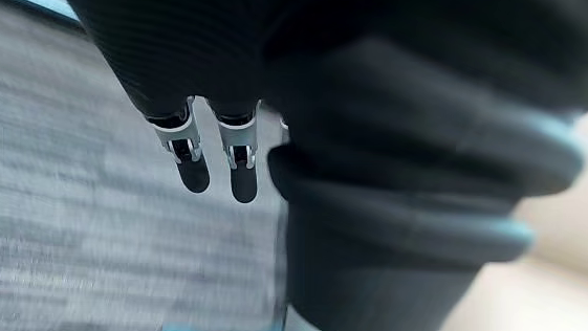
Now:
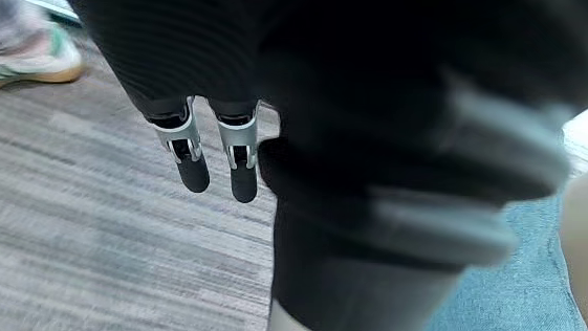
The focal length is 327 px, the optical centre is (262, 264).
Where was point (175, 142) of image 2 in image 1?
on the gripper
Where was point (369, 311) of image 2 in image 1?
on the gripper
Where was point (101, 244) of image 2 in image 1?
out of view
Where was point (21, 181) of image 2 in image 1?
out of view
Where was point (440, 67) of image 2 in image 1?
on the gripper
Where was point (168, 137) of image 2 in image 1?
on the gripper
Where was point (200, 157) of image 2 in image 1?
on the gripper
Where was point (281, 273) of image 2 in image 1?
on the gripper
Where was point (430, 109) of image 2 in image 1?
on the gripper
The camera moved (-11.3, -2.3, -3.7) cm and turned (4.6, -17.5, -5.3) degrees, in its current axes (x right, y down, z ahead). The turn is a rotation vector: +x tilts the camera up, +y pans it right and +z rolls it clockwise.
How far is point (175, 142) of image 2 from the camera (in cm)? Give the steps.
Match in image 1: it moves with the camera, so can't triangulate
Depth by eye ≈ 15.6 cm
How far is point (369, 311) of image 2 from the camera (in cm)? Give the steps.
Match in image 1: it moves with the camera, so can't triangulate
Depth by eye ≈ 6.2 cm
